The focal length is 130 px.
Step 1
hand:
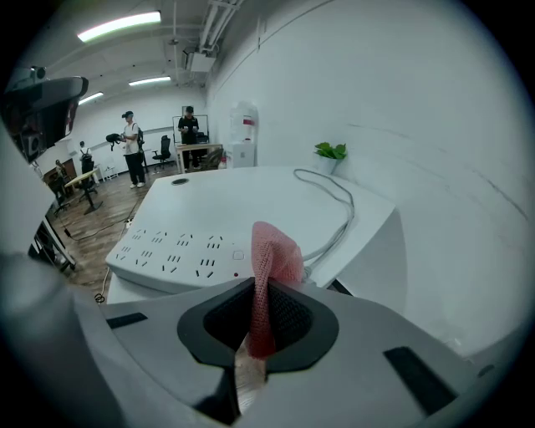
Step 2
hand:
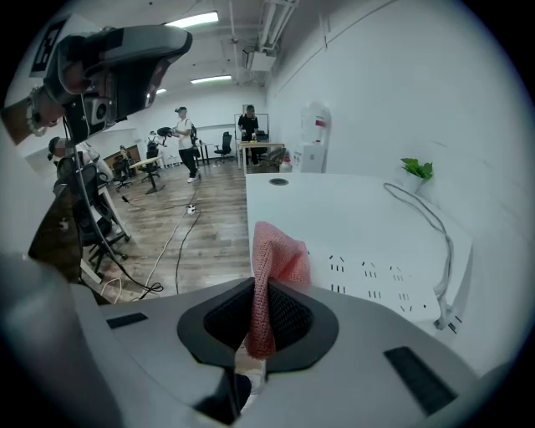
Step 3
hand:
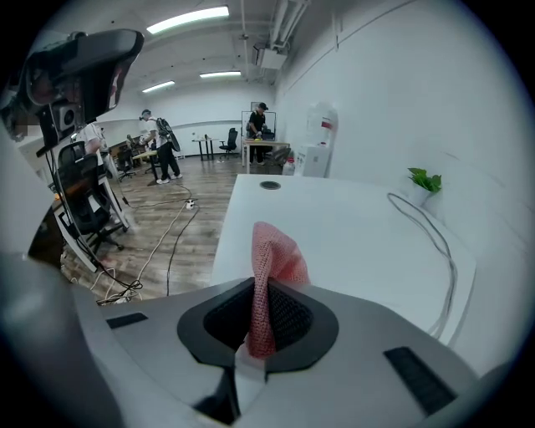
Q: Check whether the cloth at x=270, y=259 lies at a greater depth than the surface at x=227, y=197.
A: No
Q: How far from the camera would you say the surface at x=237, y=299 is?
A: 7.3 cm
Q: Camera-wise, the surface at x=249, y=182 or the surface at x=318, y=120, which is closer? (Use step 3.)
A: The surface at x=249, y=182
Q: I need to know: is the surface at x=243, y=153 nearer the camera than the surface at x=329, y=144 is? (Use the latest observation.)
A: No
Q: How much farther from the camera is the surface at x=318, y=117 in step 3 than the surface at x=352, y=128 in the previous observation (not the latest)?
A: 21.8 cm
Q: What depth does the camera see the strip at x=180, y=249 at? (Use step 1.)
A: 13.9 cm
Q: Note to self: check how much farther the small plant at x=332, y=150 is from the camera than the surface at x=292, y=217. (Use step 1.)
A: 32.8 cm
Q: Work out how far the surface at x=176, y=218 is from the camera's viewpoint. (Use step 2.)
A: 160.9 cm
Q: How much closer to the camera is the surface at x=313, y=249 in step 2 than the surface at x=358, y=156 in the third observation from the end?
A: 38.0 cm
